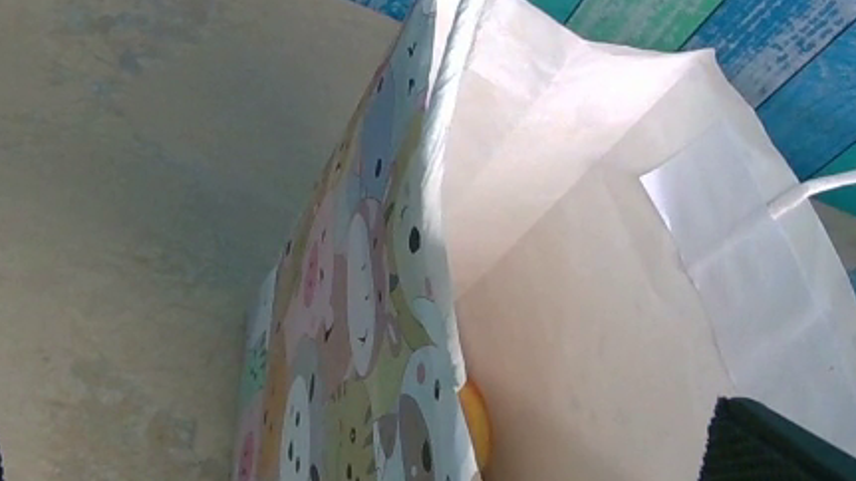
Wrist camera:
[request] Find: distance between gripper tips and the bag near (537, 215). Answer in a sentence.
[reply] Measured at the fingertips, my distance to the bag near (537, 215) is 26.9 centimetres.
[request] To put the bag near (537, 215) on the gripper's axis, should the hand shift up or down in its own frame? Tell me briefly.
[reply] Move the gripper down.
